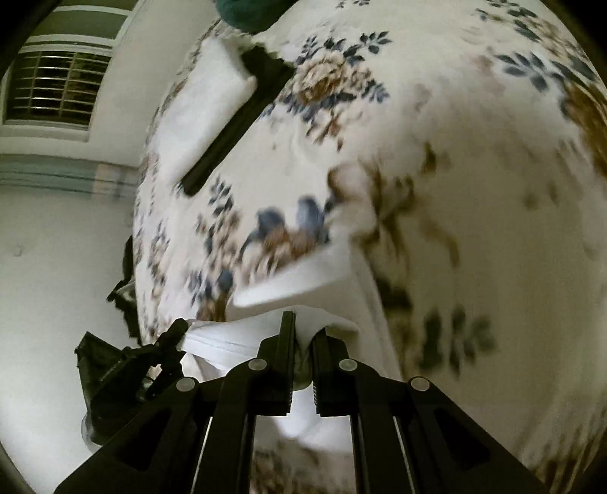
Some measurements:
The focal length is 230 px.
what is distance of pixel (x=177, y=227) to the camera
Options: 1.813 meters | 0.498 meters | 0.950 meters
0.498 meters
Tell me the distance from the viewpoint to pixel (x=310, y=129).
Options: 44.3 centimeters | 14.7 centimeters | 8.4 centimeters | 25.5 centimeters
25.5 centimeters
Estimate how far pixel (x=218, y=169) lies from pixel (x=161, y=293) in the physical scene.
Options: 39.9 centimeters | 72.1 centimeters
39.9 centimeters
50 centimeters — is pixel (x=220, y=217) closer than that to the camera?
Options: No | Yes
Yes
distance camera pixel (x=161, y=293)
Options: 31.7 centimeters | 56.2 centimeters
56.2 centimeters
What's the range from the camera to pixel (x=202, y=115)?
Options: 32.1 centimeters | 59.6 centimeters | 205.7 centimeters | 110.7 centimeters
32.1 centimeters
